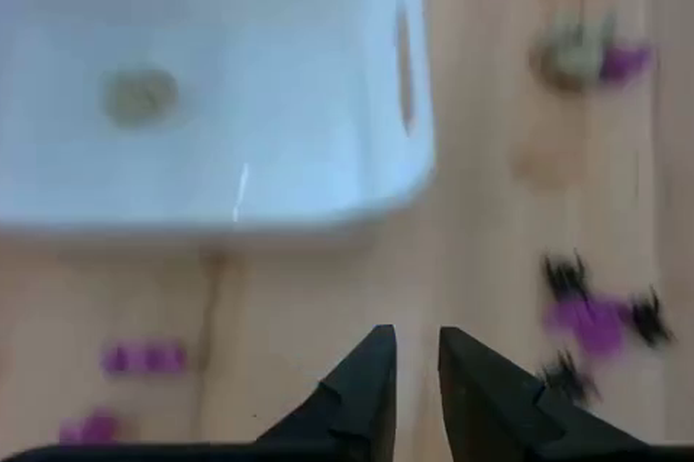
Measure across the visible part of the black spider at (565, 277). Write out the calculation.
True size ≈ 2.2 cm
Endpoints: (564, 259), (568, 298)
Size in the image = sqrt((568 - 564)^2 + (298 - 259)^2) = 39 px
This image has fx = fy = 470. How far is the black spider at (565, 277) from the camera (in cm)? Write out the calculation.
Depth = focal length * true size / size in the image = 470 * 2.2 / 39 = 26.5 cm
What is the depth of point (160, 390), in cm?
20.7
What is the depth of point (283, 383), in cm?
21.6
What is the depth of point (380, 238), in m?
0.240
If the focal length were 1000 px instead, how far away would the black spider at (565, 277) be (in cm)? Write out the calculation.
Depth = focal length * true size / size in the image = 1000 * 2.2 / 39 = 56.4 cm
